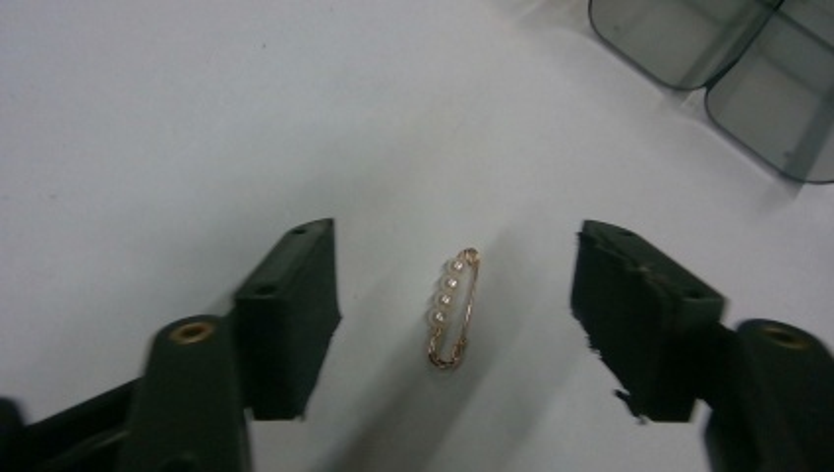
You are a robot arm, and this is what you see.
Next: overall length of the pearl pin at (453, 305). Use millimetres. I'd put the pearl pin at (453, 305) at 36 millimetres.
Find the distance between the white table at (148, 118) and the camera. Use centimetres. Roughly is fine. That's 14 centimetres.
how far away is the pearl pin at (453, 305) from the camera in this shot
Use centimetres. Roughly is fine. 13 centimetres, roughly.
